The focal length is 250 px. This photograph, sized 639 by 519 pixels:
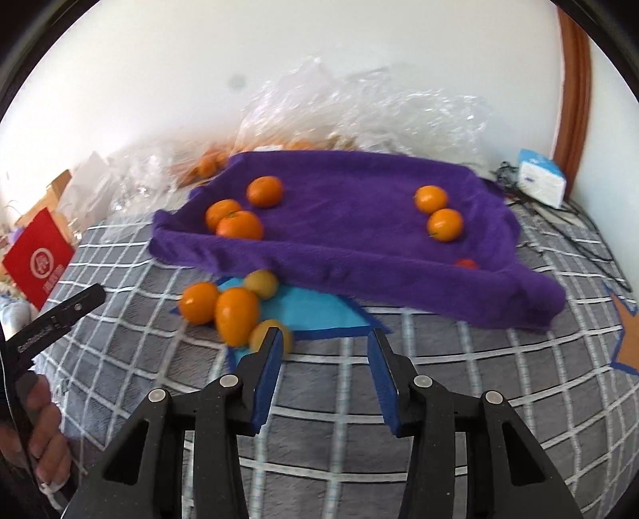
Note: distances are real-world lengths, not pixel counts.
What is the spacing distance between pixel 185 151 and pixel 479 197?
452 mm

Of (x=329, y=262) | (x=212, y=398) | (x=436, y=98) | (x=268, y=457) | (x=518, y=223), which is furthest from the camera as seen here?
(x=436, y=98)

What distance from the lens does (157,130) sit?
417mm

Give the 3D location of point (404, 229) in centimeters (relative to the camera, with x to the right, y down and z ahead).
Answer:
(7.8, -4.1, 22.8)

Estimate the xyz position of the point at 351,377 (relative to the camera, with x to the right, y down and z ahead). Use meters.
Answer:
(0.017, 0.065, 0.140)

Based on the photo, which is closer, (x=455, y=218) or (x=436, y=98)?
(x=455, y=218)

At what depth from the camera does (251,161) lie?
1.066ft

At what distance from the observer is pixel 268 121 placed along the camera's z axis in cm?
36.4

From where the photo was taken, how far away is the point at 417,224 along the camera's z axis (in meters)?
0.233

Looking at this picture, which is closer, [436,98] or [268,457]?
[268,457]

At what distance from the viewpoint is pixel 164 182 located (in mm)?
310

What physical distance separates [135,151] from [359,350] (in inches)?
20.21

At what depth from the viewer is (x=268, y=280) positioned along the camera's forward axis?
0.589 ft

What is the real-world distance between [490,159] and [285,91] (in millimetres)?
423

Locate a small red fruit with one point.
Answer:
(465, 263)

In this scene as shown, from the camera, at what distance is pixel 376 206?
25.8cm

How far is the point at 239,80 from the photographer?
351 millimetres

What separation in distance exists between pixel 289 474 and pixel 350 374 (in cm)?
7.2
